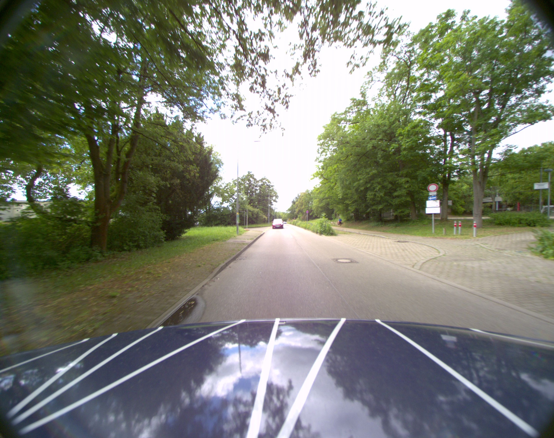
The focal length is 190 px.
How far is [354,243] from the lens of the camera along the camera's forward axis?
12915 mm

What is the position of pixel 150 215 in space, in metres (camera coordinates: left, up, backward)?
(7.55, 0.36, -11.50)

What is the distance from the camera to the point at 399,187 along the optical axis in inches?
766

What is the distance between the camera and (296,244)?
41.7 ft

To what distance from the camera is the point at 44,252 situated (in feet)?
18.3

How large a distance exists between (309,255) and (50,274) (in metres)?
8.57

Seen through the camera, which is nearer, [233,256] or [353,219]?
[233,256]

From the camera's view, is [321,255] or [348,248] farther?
[348,248]

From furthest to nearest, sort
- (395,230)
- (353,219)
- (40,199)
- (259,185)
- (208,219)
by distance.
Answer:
(259,185) > (208,219) > (353,219) > (395,230) > (40,199)

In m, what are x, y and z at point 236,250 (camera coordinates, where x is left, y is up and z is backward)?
(2.04, -1.47, -9.64)

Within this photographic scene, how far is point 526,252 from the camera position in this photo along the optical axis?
7265 millimetres

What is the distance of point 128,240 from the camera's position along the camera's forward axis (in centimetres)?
797

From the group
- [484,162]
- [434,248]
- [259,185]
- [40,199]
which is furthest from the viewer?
[259,185]

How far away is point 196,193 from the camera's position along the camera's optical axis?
43.7 ft

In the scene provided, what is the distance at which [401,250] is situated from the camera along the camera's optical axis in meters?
10.1

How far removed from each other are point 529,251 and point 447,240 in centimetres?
531

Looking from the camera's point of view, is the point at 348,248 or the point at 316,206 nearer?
the point at 348,248

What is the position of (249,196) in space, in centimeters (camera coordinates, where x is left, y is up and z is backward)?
(733, 631, -4956)

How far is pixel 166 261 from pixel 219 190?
3026 centimetres

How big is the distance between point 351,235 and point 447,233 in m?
7.27

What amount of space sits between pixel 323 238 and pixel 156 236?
466 inches

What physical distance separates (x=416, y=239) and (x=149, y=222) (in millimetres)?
16664

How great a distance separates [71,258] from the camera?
5901 mm
